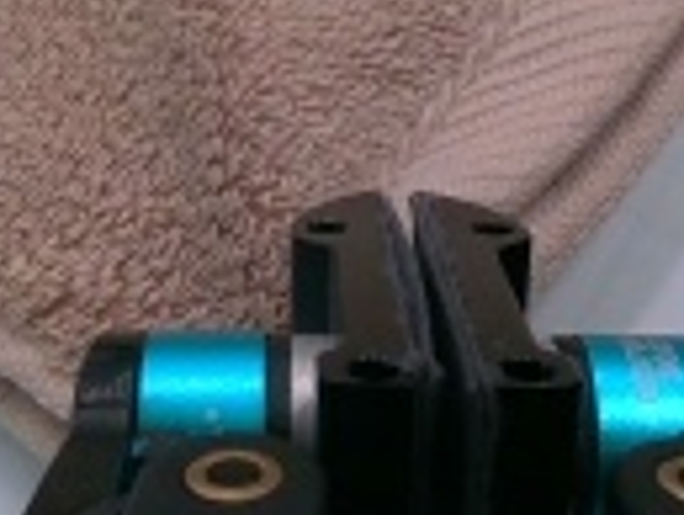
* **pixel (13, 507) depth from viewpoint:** 12.6 cm
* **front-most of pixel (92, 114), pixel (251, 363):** pixel (251, 363)
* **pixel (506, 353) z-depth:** 8.0 cm
